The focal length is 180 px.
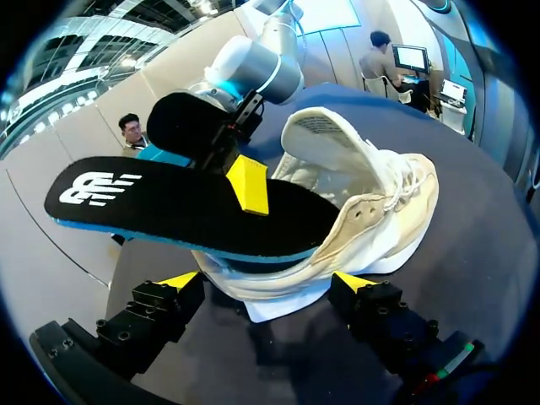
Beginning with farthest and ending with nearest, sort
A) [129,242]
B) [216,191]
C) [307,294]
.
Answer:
[129,242] > [307,294] > [216,191]

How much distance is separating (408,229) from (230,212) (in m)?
0.15

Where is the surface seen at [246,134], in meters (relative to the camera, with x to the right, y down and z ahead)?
(-0.021, -0.073, 0.169)

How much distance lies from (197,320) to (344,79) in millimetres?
2342

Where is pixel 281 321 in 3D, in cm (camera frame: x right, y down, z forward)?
(1.4, 12.0, 15.9)

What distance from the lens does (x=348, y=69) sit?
1409 mm

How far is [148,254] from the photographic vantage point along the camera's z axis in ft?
1.05

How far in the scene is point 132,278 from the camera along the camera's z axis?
0.29m

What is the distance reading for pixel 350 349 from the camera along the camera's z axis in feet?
0.37

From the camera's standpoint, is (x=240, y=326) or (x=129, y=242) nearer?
(x=240, y=326)

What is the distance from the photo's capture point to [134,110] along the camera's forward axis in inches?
64.22

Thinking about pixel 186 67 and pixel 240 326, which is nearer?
pixel 240 326

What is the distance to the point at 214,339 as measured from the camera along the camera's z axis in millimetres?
163

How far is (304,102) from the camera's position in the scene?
24.34 inches

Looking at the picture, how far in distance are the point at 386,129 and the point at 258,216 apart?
1.264 feet

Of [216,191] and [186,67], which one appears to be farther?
[186,67]

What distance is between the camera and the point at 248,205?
4.29 inches

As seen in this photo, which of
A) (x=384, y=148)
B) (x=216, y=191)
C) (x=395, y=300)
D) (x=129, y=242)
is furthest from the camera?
(x=129, y=242)

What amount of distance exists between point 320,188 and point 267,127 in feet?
1.43

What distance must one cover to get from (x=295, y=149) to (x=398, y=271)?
163 millimetres

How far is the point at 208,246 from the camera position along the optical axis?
80 mm

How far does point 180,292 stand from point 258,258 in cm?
4.5

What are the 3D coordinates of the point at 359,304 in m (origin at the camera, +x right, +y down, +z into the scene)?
(0.043, 0.046, 0.067)
